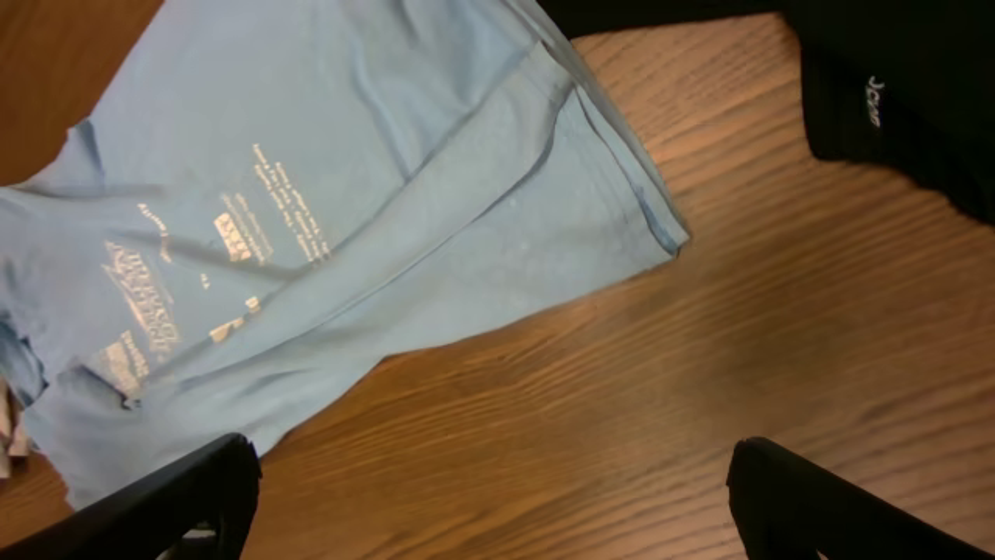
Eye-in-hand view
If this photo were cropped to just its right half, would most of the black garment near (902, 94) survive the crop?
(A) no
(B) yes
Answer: (B) yes
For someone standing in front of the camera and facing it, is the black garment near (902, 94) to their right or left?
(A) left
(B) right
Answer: (A) left
